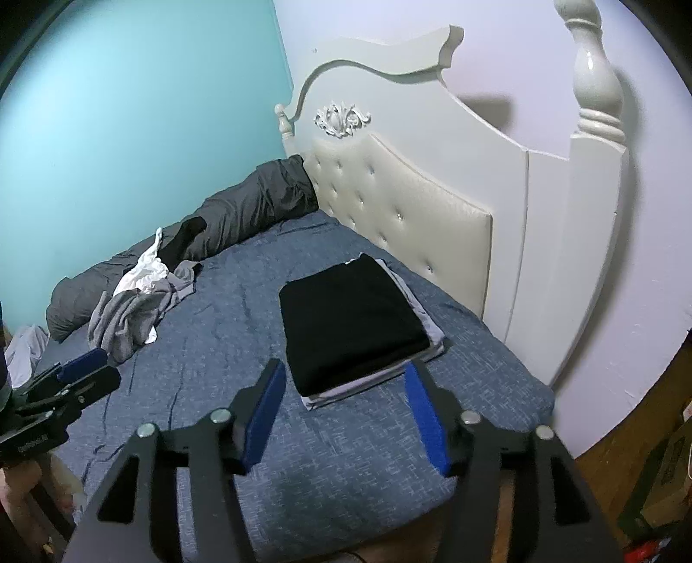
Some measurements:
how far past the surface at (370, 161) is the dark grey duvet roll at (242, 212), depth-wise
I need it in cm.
47.5 cm
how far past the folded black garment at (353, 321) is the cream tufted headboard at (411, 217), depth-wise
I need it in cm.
9.3 cm
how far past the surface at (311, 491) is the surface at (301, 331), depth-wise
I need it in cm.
16.6 cm
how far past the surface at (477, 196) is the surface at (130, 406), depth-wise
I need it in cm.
13.5 cm
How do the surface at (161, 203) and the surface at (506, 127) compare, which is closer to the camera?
The surface at (506, 127)
